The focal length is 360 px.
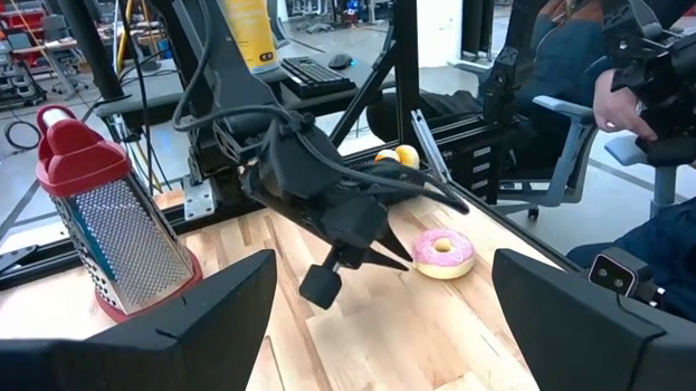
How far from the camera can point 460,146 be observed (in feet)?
2.529

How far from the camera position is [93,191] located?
369 mm

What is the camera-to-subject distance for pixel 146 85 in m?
0.939

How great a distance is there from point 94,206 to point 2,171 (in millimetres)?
3958

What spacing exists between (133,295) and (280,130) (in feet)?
0.959

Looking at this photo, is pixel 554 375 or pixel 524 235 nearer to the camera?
pixel 554 375

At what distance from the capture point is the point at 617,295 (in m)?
0.074

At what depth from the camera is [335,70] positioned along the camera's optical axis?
1145 millimetres

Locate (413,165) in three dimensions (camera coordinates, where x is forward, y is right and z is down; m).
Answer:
(0.611, 0.112, -0.050)

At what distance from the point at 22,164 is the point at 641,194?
4.714 metres

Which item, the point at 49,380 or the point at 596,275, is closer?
the point at 49,380

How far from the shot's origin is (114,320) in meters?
0.444

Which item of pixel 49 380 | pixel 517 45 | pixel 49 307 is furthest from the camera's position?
pixel 517 45

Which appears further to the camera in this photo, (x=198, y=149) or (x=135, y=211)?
(x=198, y=149)

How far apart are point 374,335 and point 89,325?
36.3 centimetres

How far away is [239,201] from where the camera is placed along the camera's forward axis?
2.069 feet

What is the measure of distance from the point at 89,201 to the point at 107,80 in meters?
0.562

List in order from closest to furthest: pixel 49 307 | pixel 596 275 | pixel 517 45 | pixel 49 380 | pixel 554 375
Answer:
pixel 49 380 < pixel 554 375 < pixel 596 275 < pixel 49 307 < pixel 517 45

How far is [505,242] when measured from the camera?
49.6 centimetres

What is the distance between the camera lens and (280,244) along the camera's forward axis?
0.555 m

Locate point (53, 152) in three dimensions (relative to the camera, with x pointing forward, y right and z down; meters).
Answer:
(0.349, -0.283, -0.041)

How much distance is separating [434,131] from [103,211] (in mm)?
634

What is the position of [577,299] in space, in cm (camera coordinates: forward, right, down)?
(7.2, 4.6, 2.1)
